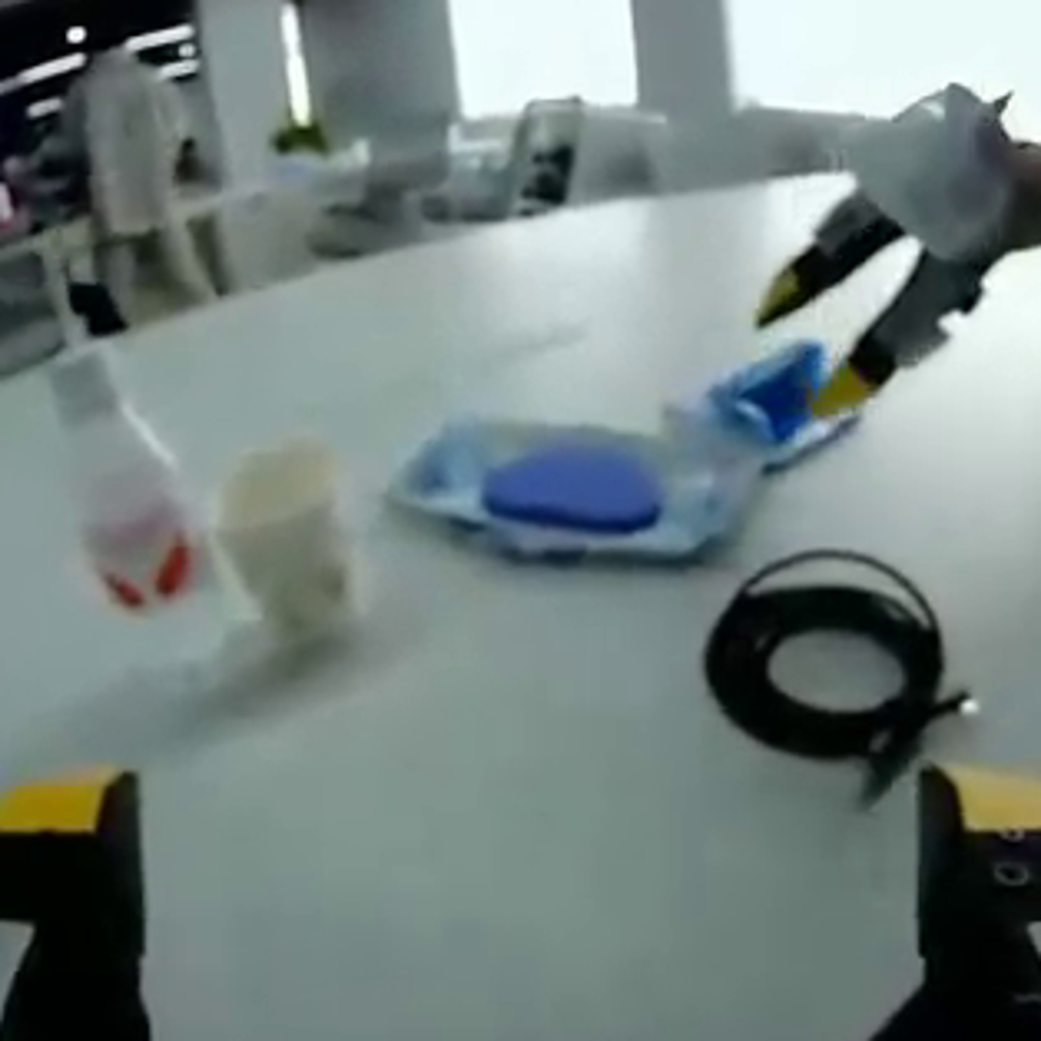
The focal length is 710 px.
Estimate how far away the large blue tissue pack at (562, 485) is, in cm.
43.2
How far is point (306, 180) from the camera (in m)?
3.01
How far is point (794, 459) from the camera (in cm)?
45.2
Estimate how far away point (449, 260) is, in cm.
103.8
